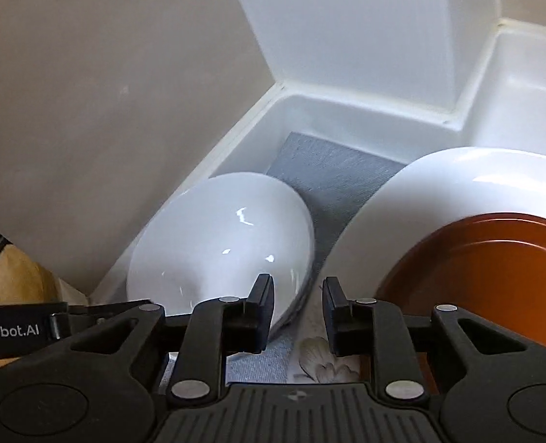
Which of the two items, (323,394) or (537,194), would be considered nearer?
(323,394)

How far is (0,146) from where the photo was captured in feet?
0.489

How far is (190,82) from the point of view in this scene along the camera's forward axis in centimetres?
23.0

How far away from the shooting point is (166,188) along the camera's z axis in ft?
0.812

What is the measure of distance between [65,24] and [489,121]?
306 millimetres

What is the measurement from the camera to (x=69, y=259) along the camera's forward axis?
20.4 cm

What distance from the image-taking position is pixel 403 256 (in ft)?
0.615

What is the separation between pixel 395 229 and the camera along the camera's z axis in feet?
0.644

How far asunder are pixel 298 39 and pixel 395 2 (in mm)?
82

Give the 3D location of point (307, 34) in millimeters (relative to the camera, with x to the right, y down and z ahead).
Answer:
(22, -125, 214)

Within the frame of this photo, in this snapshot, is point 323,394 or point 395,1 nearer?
point 323,394

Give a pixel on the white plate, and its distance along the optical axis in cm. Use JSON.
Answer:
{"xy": [472, 185], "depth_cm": 18.5}

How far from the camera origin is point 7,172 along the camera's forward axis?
0.516ft

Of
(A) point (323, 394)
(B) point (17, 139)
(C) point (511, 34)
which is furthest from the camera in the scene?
(C) point (511, 34)

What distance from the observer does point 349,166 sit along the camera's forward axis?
0.251 m

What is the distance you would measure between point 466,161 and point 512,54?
152 mm

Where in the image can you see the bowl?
(219,243)

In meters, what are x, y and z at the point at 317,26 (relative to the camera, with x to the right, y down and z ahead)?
(0.028, -0.125, 0.204)

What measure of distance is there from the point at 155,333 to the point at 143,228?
17.5 centimetres
